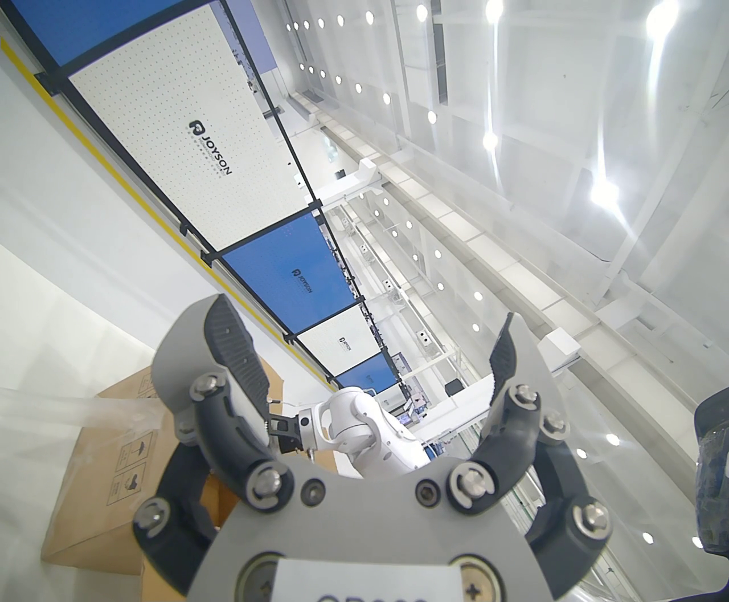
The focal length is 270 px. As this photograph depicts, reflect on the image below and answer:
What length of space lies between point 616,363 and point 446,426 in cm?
316.7

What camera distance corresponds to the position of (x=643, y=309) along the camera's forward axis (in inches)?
163.94

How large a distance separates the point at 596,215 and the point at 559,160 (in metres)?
1.03

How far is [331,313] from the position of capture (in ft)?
12.18

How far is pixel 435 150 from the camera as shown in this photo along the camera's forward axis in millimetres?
6087

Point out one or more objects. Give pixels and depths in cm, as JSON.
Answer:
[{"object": "box", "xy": [97, 455], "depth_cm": 30.8}]

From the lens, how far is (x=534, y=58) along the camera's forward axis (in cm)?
349.1

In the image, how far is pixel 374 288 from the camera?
747.1 centimetres

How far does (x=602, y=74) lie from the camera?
2964 mm

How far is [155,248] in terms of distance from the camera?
6.013ft

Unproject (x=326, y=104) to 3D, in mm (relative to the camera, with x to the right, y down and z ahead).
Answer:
(-1423, -6302, 8501)

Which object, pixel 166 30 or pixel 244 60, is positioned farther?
pixel 244 60

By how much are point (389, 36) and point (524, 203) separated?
421.3cm

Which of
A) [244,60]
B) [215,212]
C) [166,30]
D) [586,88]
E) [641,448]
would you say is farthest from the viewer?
[641,448]

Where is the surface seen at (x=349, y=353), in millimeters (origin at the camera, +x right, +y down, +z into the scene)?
(-327, 839, 4388)

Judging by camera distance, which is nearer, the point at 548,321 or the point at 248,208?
the point at 248,208

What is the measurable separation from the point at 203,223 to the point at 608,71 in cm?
482.2

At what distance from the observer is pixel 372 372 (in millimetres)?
4983
